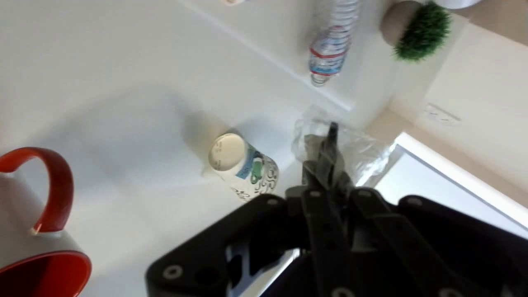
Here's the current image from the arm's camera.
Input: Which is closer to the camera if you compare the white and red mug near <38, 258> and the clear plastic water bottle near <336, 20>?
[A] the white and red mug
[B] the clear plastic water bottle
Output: [A] the white and red mug
